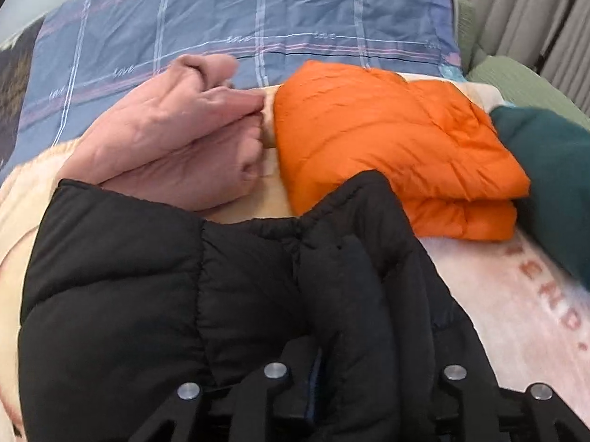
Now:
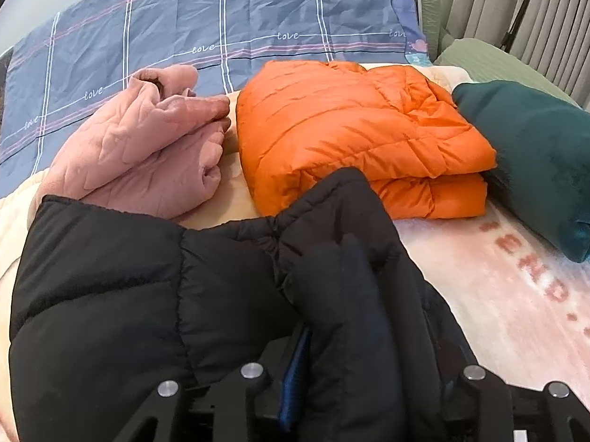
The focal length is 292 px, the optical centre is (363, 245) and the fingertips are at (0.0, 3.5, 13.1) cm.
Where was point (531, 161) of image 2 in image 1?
[560, 193]
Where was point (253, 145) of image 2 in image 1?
[294, 146]
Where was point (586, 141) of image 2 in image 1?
out of view
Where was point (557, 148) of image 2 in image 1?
[586, 183]
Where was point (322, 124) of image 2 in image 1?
[368, 136]
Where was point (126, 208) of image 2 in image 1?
[148, 196]
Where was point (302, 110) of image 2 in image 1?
[347, 118]
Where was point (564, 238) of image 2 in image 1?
[583, 270]
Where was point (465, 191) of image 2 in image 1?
[496, 215]
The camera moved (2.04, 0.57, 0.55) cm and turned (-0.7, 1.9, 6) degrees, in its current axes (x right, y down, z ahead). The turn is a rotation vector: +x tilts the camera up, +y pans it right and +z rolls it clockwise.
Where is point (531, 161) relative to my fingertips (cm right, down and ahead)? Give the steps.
Match in image 1: (560, 193)
Lens distortion: too large to triangulate
Depth by eye ≈ 23.8 cm
Right of the camera ≈ 16.1 cm
Down from the camera ≈ -8.0 cm
Offset = (right, down, depth) - fingertips = (16.1, -8.0, 23.8) - (0.0, 3.5, 13.1) = (16.1, -11.5, 10.7) cm
If I closed now, would that point be between the fingertips? no
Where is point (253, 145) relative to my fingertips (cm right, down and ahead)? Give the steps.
Match in image 1: (294, 146)
Lens distortion: too large to triangulate
Depth by eye ≈ 24.2 cm
Right of the camera ≈ -10.1 cm
Down from the camera ≈ -9.1 cm
Offset = (right, down, depth) - fingertips = (-10.1, -9.1, 24.2) - (0.0, 3.5, 13.1) = (-10.1, -12.6, 11.1) cm
If I closed now, would that point be between the fingertips? no
